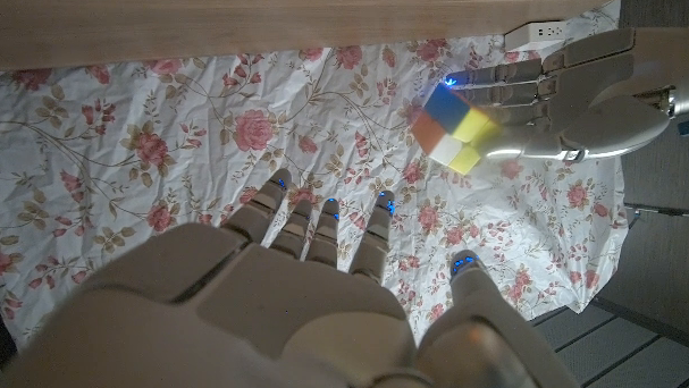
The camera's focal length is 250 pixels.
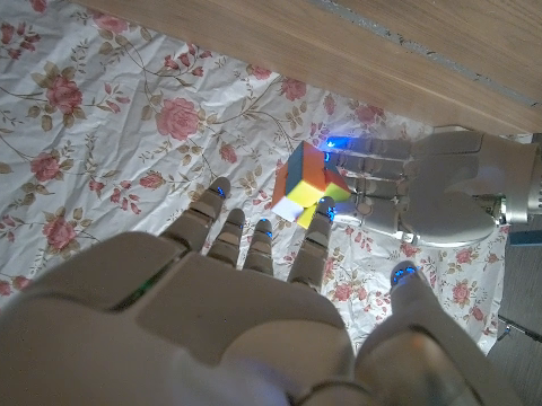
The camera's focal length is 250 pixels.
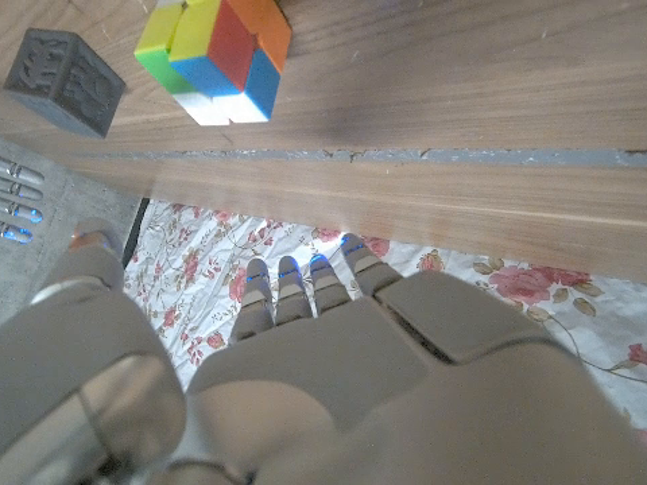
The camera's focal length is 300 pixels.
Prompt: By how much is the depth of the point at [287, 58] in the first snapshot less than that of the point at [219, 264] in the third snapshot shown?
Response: 4.8 in

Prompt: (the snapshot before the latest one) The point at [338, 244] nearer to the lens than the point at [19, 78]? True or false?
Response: false

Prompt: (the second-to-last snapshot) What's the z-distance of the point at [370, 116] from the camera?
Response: 26.1 in

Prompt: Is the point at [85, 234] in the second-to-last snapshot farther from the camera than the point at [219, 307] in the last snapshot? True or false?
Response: false

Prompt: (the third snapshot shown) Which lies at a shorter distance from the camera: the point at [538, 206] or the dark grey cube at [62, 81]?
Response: the dark grey cube at [62, 81]

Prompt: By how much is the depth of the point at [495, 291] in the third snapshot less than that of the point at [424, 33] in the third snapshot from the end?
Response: 6.4 in

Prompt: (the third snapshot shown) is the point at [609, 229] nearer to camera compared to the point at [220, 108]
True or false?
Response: false

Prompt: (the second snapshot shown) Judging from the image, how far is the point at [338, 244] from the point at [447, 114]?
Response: 16.1 in

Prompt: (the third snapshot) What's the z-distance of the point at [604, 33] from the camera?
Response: 5.5 in

